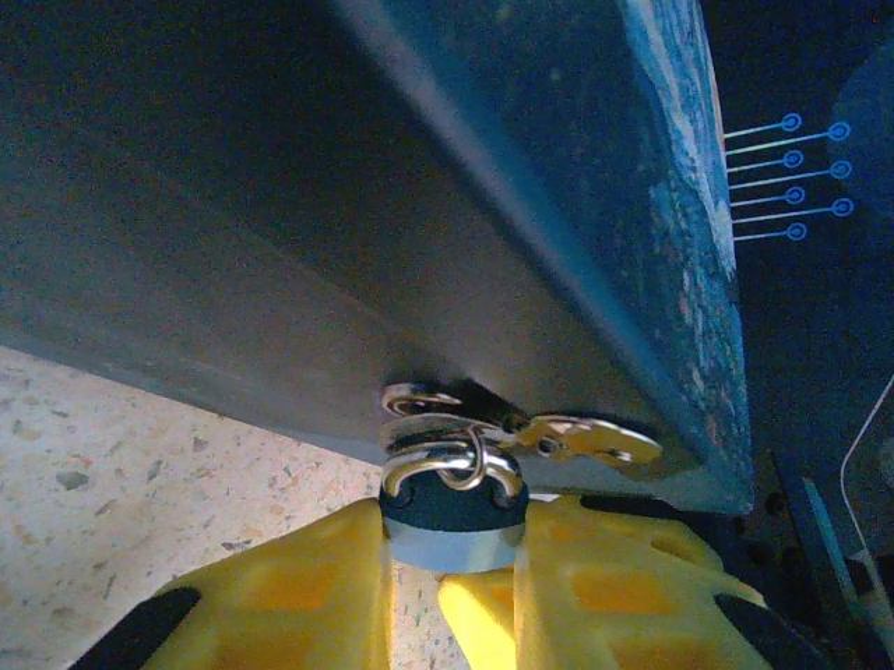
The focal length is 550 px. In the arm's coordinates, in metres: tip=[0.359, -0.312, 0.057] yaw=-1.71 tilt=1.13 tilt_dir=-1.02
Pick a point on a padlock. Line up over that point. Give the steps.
Padlock: pixel (453, 522)
Spot straight below the gripper: (283, 507)
Gap right in the image ~ -0.010 m, after correcting for the viewing angle (in raw pixels, the point is right of the landing spot)
Gap up in the image ~ 0.005 m, after correcting for the viewing angle (in raw pixels, the point is below the landing spot)
Image right, in the arm's axes = (cos(yaw), sin(yaw)) = (cos(-1.71), sin(-1.71)) = (-0.139, -0.990)
Image up, in the arm's axes = (-sin(yaw), cos(yaw)) = (0.990, -0.139)
Move = gap right * image right + gap up * image up = -0.010 * (-0.139, -0.990) + 0.005 * (0.990, -0.139) = (0.006, 0.009) m
Target = tip + move = (0.359, -0.312) + (0.006, 0.009) = (0.365, -0.303) m
Length of the move = sqrt(0.006**2 + 0.009**2) = 0.011 m
Already lined up (within 0.02 m)? 0.011 < 0.02, so yes
